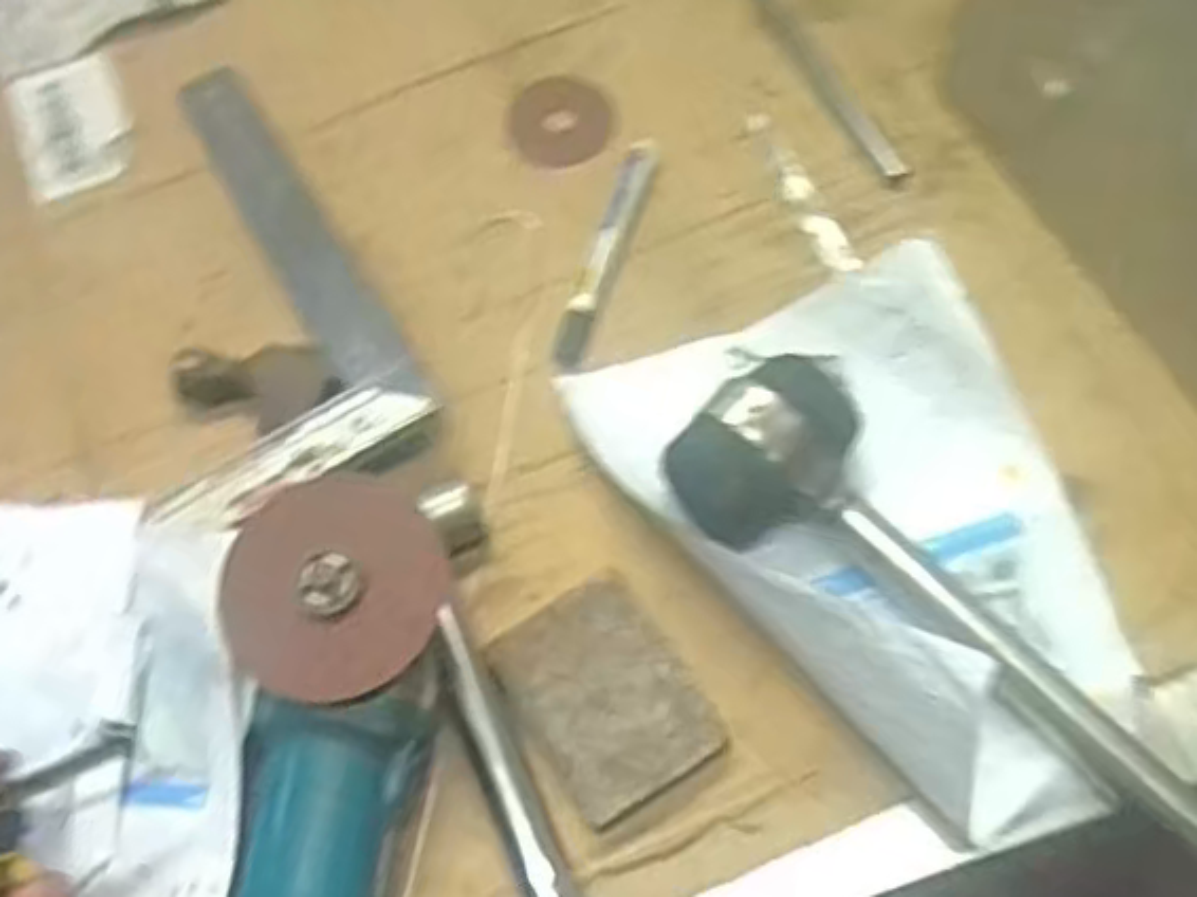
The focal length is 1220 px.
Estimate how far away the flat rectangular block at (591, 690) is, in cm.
55.6
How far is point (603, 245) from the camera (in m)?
0.656
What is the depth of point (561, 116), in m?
0.710
